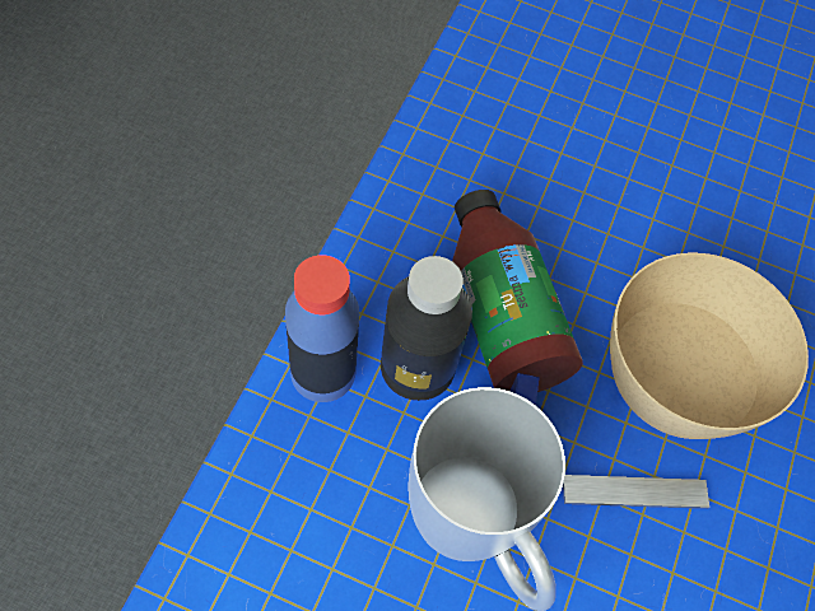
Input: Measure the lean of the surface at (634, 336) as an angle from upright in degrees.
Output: 90°
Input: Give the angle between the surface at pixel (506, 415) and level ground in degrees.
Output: 89°
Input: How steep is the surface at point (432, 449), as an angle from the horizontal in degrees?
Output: 83°
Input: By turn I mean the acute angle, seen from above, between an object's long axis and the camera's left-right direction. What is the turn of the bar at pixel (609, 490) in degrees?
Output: 1°
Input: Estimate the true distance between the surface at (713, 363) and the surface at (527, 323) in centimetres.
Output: 15 centimeters
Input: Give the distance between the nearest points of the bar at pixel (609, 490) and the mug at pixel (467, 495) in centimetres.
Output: 3 centimeters
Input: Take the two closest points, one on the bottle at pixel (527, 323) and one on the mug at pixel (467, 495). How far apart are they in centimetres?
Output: 3 centimeters
